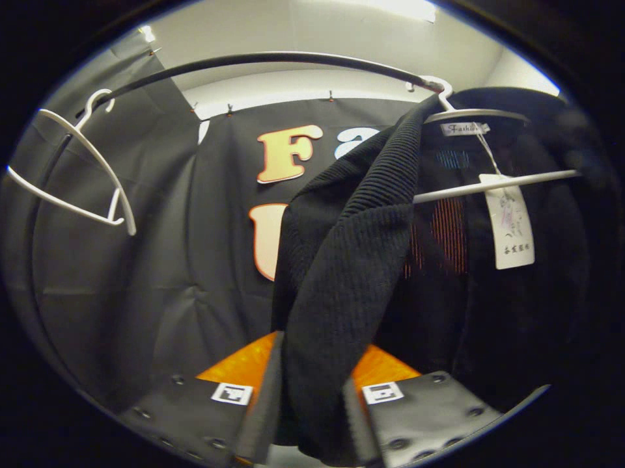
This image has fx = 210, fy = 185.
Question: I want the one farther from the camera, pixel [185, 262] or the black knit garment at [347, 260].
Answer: pixel [185, 262]

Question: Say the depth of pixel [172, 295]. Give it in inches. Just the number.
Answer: 23.5

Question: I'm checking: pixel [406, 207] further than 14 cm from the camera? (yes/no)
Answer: No.

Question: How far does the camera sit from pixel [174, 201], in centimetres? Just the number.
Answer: 69.0

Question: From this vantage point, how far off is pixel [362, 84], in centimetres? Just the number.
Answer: 99.0

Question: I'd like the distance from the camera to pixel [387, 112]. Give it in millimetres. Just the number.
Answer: 802

